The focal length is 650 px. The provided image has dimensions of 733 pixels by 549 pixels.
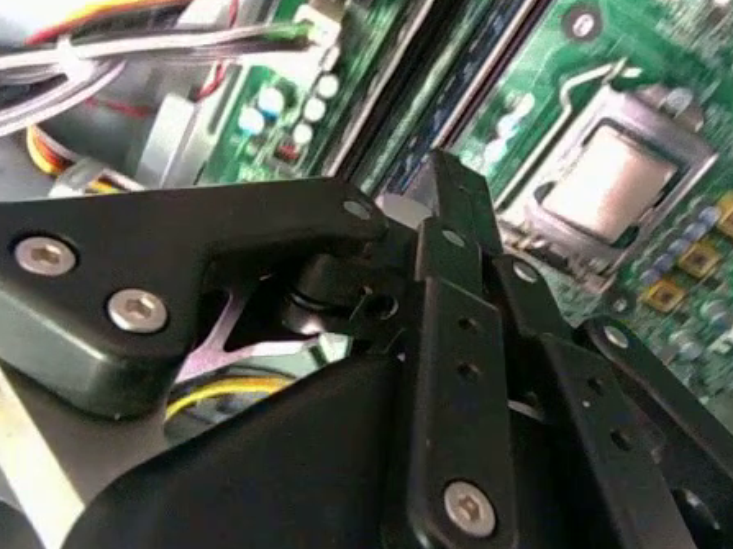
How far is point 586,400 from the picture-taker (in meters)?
0.09

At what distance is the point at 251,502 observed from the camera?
2.56 inches

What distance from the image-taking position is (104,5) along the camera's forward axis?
0.466ft

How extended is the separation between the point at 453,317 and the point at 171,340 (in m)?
0.04

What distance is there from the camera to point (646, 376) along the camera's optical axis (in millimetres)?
113

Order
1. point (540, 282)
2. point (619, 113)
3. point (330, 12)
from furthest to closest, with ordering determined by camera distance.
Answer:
point (619, 113) → point (330, 12) → point (540, 282)

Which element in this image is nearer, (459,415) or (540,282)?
(459,415)

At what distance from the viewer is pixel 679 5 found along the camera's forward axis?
0.18m

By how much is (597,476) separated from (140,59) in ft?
0.43

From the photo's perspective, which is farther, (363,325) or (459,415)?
(363,325)

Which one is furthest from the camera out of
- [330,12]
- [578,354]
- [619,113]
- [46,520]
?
[619,113]

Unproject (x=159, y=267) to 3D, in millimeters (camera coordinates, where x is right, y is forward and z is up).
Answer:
(-26, 84, 1)

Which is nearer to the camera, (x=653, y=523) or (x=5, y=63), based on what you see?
(x=653, y=523)

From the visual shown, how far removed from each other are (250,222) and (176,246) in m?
0.02

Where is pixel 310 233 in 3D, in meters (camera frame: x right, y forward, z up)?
(-0.009, 0.110, 0.007)

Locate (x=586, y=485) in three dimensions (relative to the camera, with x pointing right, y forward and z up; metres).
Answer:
(0.027, 0.080, -0.026)

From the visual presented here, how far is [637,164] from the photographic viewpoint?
20.0 centimetres

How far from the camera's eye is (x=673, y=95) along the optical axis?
18.9cm

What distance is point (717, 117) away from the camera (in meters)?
0.19

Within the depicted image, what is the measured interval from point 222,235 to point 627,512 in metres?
0.07

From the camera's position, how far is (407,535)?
6.3 cm

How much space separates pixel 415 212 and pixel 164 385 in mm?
78

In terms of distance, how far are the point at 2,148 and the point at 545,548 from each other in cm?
18.0
